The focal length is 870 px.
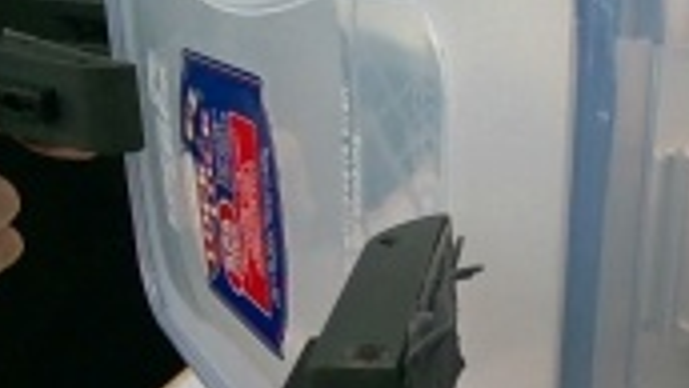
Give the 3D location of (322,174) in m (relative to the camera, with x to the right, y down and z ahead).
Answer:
(-0.003, -0.004, 0.177)

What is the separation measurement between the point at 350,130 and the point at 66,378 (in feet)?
4.226

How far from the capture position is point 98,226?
1325mm

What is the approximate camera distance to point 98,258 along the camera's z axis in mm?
1336

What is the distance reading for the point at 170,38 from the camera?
0.247 metres

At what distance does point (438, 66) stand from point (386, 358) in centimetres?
5.2

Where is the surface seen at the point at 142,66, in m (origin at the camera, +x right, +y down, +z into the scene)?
(-0.058, -0.038, 0.282)

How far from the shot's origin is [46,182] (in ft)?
4.177

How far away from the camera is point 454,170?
0.115 metres

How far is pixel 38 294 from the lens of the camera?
1.305m

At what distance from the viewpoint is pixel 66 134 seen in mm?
274

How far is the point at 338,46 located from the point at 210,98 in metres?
0.075

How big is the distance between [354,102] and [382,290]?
0.076 meters

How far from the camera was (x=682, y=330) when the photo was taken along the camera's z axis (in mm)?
89

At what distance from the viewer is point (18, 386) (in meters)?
1.318

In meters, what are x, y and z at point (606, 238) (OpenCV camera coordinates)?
(0.026, 0.004, 0.084)
